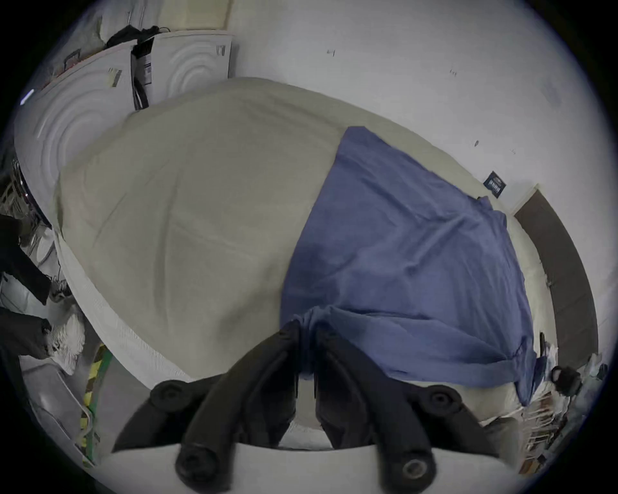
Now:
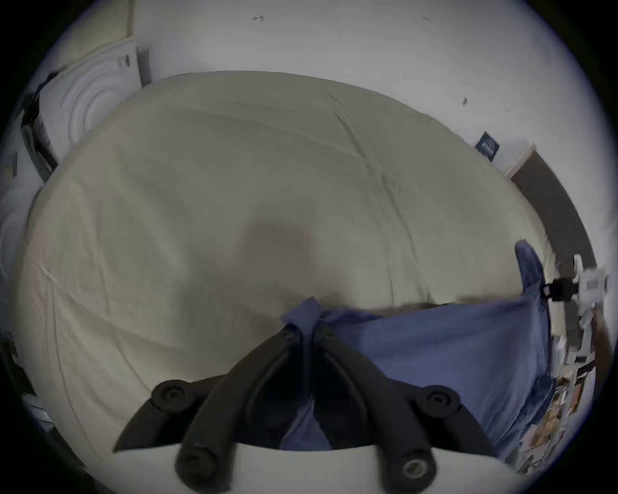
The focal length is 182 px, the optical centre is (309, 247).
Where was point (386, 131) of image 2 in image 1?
[402, 147]
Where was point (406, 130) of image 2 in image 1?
[417, 151]
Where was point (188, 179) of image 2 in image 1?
[308, 132]
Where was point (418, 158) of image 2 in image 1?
[418, 162]
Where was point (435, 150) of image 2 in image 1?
[435, 165]
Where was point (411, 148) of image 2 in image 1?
[416, 157]
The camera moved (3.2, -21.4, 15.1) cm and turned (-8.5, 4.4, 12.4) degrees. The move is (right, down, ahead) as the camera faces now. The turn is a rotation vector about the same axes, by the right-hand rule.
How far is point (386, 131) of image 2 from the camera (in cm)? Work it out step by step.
Match in image 1: (402, 147)
Lens distortion: too large to triangulate
Depth ≈ 27.8 cm
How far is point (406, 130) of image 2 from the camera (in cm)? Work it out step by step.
Match in image 1: (417, 151)
Lens distortion: too large to triangulate
Depth ≈ 32.0 cm
